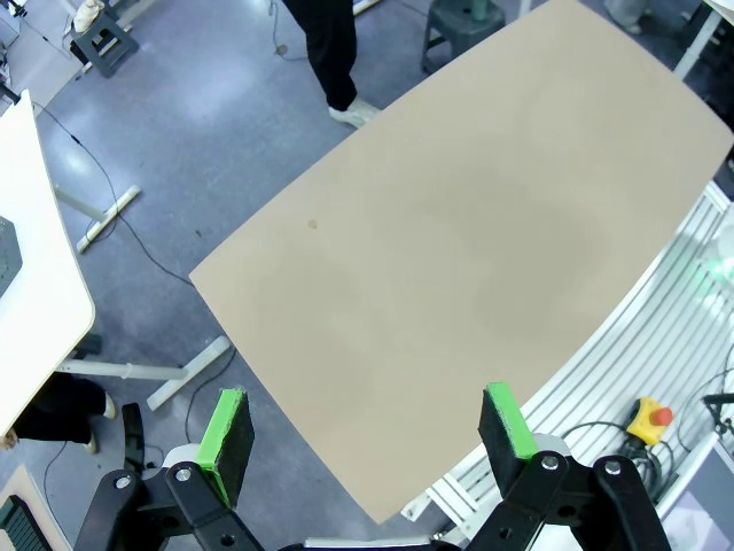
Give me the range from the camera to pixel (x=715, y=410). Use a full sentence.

Seen from the camera, pixel (x=715, y=410) lies at a depth of 68.6 cm.

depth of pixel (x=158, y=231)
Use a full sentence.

In this image, the depth of pixel (x=158, y=231) is roughly 187.1 cm.

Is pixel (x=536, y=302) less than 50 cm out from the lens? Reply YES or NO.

NO

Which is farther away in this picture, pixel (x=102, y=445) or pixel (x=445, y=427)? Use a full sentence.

Comparing pixel (x=445, y=427) and pixel (x=102, y=445), the more distant object is pixel (x=102, y=445).

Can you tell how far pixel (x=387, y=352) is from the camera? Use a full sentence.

The scene depth at pixel (x=387, y=352) is 70.4 cm.

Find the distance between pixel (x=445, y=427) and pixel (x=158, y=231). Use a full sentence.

The actual distance between pixel (x=445, y=427) and pixel (x=158, y=231) is close to 174.4 cm.

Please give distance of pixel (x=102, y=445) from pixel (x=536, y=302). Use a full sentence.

The distance of pixel (x=102, y=445) from pixel (x=536, y=302) is about 205.5 cm.

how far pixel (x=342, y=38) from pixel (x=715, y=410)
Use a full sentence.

Between pixel (x=342, y=38) and pixel (x=715, y=410), the distance is 164.0 cm.

